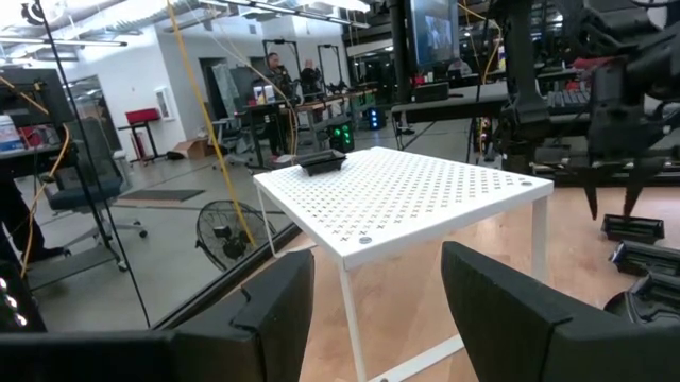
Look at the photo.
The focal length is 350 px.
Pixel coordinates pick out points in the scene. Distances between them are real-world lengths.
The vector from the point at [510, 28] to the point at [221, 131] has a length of 12 ft.
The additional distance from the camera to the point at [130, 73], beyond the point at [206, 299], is 12 ft.
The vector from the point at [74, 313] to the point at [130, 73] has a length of 10 ft.
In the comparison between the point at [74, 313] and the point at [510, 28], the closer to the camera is the point at [510, 28].
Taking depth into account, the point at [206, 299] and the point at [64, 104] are 5 ft apart.
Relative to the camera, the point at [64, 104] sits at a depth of 5 ft.
